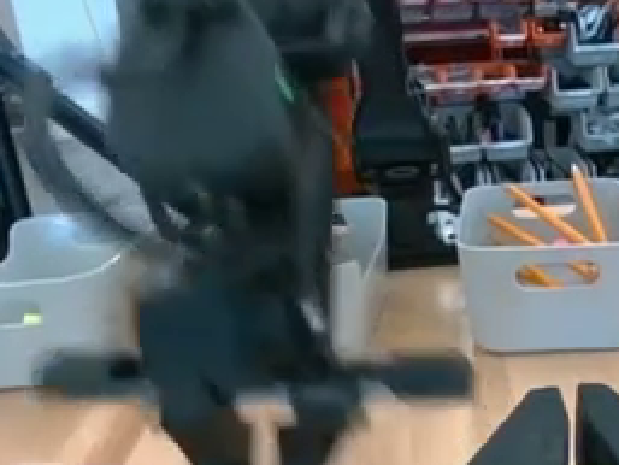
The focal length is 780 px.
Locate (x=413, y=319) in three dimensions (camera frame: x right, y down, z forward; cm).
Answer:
(8.4, 7.0, 62.6)

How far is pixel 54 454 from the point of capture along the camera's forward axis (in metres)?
0.50

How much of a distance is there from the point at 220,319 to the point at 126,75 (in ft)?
0.29

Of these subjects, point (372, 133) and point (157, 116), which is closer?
point (157, 116)

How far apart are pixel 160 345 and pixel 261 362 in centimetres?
3.6

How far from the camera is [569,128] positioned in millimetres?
2308

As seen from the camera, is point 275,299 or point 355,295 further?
point 355,295

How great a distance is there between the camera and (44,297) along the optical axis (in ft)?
1.88

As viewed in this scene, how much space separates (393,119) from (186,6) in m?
0.43

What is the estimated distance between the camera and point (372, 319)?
0.59 m

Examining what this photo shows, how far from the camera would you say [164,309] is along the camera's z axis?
0.29 metres

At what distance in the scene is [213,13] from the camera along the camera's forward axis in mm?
292

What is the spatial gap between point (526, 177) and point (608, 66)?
402mm

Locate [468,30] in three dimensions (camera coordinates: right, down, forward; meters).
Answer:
(0.481, -0.610, 2.345)

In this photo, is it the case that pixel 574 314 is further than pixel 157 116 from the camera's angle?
Yes

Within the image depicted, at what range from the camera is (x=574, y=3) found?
7.134ft

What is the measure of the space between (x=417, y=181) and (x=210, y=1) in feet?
1.55

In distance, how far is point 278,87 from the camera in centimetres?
27.9

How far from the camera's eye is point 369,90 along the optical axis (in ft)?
2.29

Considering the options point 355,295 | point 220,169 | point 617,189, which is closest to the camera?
point 220,169

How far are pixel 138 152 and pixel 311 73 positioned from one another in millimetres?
95

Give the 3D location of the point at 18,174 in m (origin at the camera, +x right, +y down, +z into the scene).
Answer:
(-0.252, -0.050, 0.777)

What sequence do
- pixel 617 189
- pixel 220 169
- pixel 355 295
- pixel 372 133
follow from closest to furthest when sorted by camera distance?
pixel 220 169, pixel 355 295, pixel 617 189, pixel 372 133
